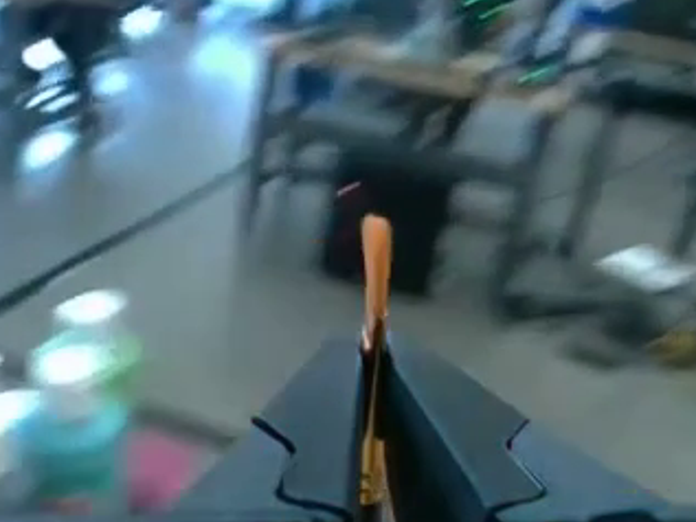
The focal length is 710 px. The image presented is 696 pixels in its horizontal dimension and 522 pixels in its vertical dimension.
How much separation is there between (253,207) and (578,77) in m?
1.51

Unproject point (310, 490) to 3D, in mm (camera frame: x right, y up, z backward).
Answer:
(-3, -20, -62)

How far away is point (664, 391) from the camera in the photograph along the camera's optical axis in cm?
256.7

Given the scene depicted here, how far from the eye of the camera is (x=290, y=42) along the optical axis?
9.221 ft

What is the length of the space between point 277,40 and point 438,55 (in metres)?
0.64

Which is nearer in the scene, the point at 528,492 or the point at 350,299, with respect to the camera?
the point at 528,492

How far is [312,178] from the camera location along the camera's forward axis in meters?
3.31

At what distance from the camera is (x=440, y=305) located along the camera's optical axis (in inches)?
113.12

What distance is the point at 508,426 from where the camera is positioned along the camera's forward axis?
0.08 meters

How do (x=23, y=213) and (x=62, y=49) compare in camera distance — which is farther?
(x=62, y=49)

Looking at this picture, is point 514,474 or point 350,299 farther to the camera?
point 350,299

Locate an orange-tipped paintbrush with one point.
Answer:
[374,330]

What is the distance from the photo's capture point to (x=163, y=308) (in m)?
2.44

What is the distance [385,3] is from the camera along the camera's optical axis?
9.487ft

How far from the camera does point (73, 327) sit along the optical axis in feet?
1.15

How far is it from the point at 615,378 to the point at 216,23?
3987 mm

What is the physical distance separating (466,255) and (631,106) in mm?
933

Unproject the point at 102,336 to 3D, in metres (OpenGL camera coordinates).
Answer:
(-0.124, -0.038, -0.355)
